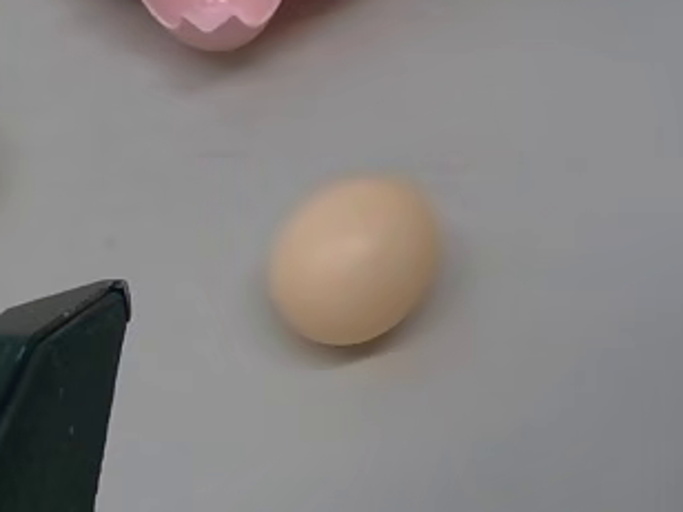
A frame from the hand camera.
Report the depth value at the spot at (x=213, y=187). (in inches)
10.0 in
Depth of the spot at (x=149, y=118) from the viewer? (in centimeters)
27.2 cm
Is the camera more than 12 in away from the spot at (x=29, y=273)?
nope
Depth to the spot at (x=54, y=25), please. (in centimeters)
29.7 cm
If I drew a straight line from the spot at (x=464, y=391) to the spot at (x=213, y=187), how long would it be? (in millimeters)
94 mm
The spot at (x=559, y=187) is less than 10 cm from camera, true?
nope
